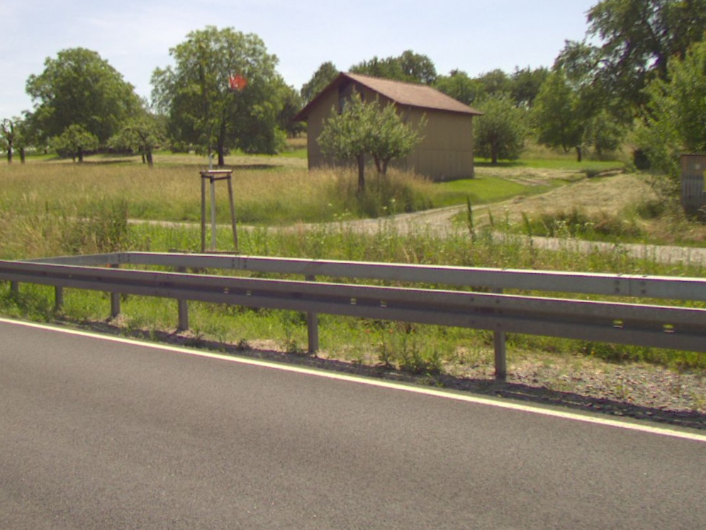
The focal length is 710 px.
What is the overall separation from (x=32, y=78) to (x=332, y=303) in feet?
243

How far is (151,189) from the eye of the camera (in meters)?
33.3

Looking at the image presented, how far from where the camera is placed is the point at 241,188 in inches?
1128

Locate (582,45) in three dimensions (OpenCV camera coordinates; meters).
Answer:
(18.39, -17.51, 61.28)

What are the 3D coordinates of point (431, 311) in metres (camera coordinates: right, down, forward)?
(0.66, 0.39, 6.60)

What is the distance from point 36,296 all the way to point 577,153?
74.6 metres

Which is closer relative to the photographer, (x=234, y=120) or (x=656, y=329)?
(x=656, y=329)

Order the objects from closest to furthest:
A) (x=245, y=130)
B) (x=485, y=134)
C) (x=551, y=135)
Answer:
(x=245, y=130)
(x=485, y=134)
(x=551, y=135)

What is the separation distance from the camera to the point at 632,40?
190 ft

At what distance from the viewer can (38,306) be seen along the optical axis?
996 cm

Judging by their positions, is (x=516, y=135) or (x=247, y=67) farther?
(x=516, y=135)

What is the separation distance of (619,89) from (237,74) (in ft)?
96.8

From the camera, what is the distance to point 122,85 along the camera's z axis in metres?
74.6

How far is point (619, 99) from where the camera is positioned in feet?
184

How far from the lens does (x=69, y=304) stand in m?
10.0

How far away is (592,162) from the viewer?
74290 mm

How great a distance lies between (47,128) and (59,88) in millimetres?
4299

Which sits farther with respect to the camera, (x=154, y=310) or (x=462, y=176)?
(x=462, y=176)

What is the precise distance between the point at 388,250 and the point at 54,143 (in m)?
58.2

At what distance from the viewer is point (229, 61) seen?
6134 centimetres

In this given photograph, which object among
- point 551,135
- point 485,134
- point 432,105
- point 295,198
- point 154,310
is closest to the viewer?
point 154,310

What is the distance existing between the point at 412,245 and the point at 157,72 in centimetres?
5358

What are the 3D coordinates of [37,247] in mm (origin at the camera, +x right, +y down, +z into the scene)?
(-6052, -283, 12844)
